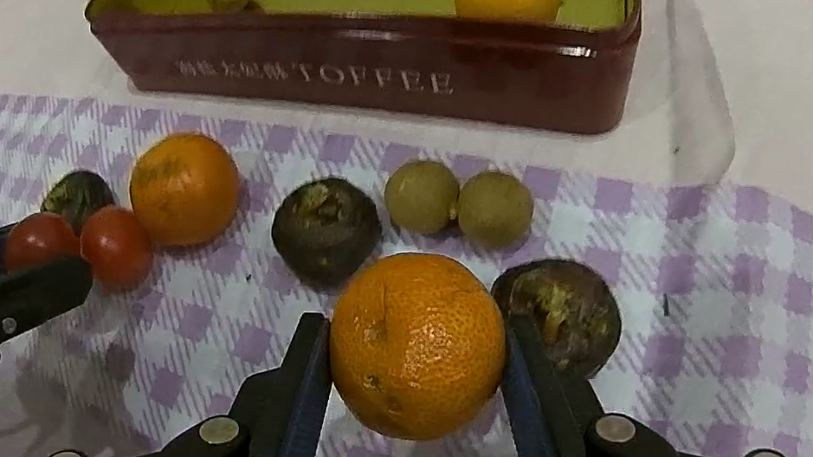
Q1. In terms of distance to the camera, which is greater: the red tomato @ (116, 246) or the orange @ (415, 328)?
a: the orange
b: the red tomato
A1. b: the red tomato

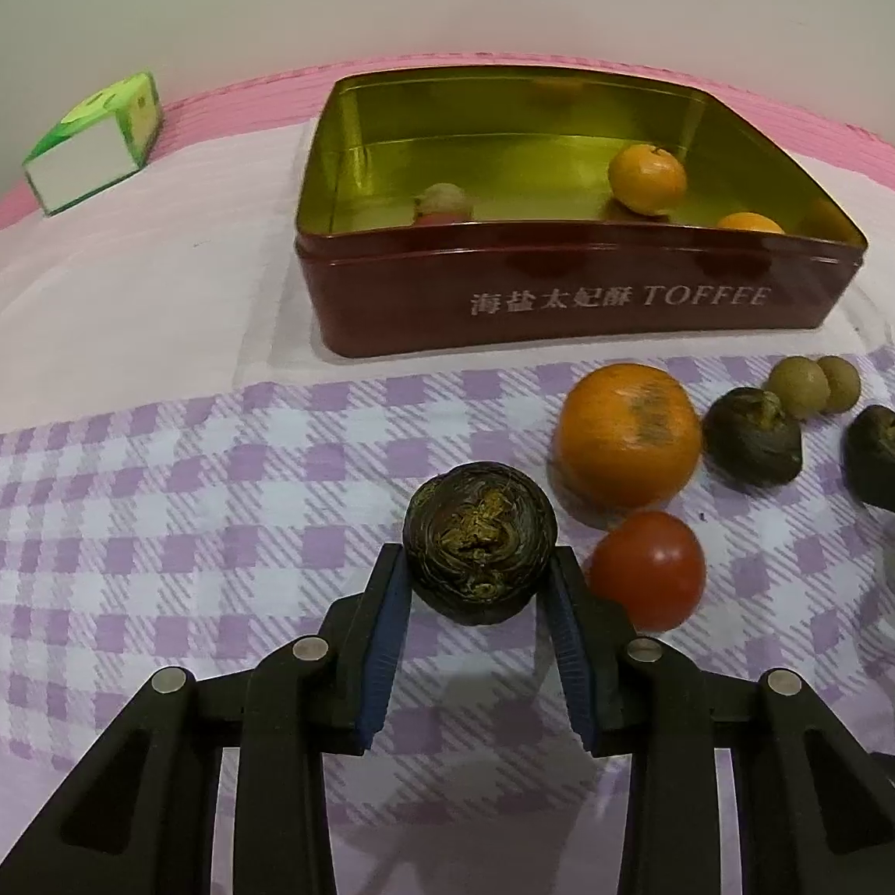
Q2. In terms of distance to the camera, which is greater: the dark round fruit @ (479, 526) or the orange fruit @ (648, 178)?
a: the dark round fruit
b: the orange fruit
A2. b: the orange fruit

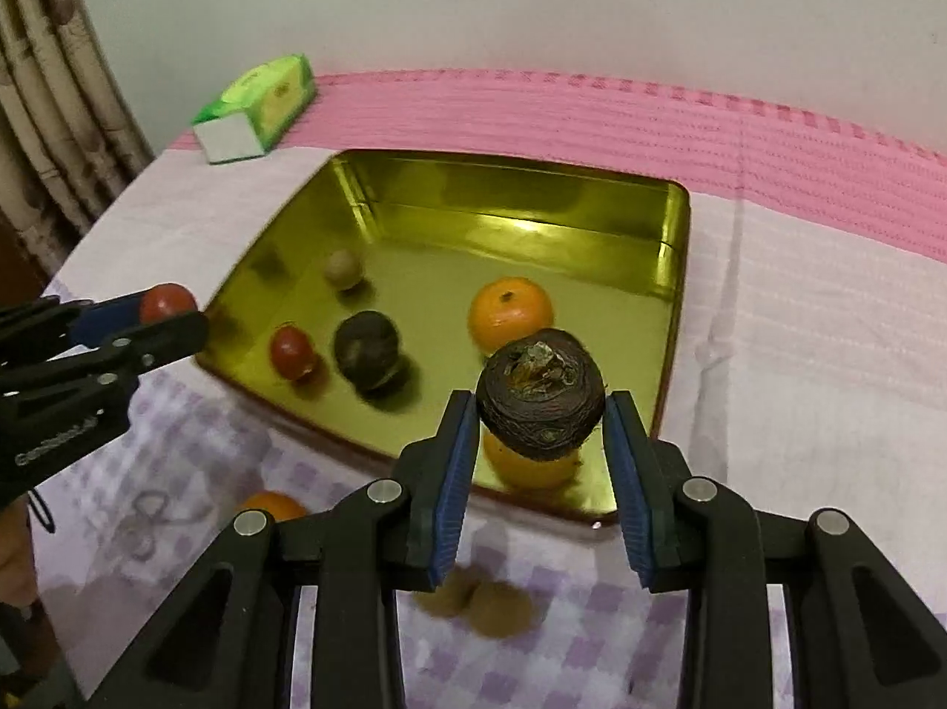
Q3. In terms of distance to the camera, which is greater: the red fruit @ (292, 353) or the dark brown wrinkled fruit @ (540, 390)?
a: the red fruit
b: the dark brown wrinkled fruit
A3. a: the red fruit

